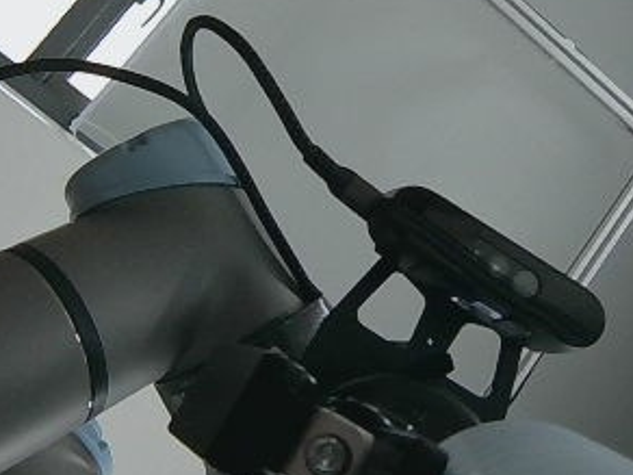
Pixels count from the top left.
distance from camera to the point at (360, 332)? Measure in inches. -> 14.8 inches
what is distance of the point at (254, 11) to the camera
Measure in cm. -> 261.7 centimetres
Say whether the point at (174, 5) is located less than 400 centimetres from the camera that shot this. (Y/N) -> Y
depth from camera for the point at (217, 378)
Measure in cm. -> 23.4 centimetres
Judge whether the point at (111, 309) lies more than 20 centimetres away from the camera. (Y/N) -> Y
